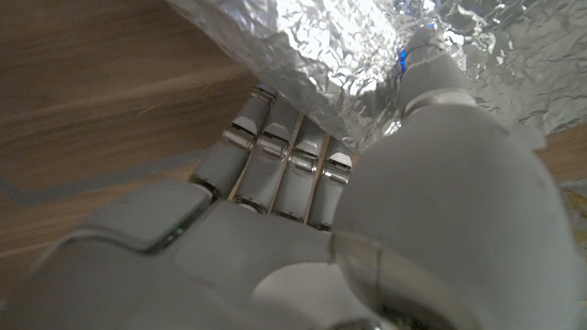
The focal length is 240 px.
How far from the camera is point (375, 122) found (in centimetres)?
10.0

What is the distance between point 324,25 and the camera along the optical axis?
0.084 metres

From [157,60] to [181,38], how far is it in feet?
0.099

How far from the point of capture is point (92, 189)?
310mm

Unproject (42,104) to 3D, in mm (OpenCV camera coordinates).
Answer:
(-236, -53, 233)

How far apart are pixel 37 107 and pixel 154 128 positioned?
9.6cm

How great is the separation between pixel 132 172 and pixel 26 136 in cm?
9.4

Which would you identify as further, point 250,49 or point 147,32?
point 147,32

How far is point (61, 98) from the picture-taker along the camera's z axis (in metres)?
0.232

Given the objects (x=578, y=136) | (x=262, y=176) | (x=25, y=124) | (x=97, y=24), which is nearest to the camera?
(x=262, y=176)

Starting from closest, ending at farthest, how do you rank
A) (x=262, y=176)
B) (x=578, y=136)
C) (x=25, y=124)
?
1. (x=262, y=176)
2. (x=25, y=124)
3. (x=578, y=136)

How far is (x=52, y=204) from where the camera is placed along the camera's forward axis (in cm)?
31.7

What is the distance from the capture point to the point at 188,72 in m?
0.232

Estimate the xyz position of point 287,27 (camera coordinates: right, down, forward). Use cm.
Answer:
(-0.2, -4.4, 8.2)

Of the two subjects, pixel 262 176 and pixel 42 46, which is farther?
pixel 42 46

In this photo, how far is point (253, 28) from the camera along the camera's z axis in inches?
3.22

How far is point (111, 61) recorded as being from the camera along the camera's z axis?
8.52 inches

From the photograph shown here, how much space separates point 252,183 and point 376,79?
6.6cm

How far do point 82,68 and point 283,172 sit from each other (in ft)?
0.733

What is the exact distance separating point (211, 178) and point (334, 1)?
0.253 ft

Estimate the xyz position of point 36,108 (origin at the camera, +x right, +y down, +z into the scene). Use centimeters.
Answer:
(-24.2, -5.0, 23.5)

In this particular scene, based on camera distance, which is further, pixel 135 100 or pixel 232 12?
pixel 135 100

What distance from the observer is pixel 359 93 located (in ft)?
0.310
